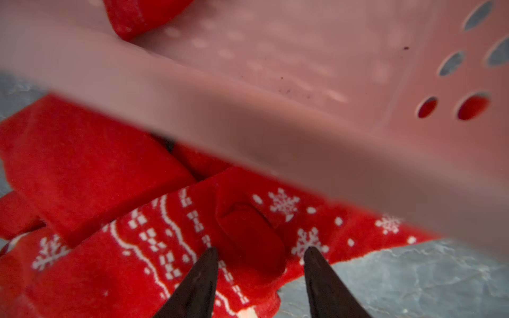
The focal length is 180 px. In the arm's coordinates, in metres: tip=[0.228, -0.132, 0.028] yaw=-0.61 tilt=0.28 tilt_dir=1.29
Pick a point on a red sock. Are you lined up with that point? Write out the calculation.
Red sock: pixel (247, 239)
Going straight down, the gripper lands at: (257, 257)
Offset right in the image ≈ -0.004 m
Offset up in the image ≈ 0.014 m
Image right, in the arm's axes = (cos(yaw), sin(yaw)) = (cos(-0.61), sin(-0.61)) = (0.820, -0.573)
Image up, in the arm's axes = (-sin(yaw), cos(yaw)) = (0.573, 0.820)
Move = offset right · image right + offset up · image up = -0.004 · (0.820, -0.573) + 0.014 · (0.573, 0.820) = (0.005, 0.014) m
Goal = tip + move = (0.228, -0.132) + (0.005, 0.014) = (0.233, -0.118) m
Distance to move = √(0.005² + 0.014²) = 0.015 m
Lined up (within 0.02 m)? 0.015 < 0.02, so yes
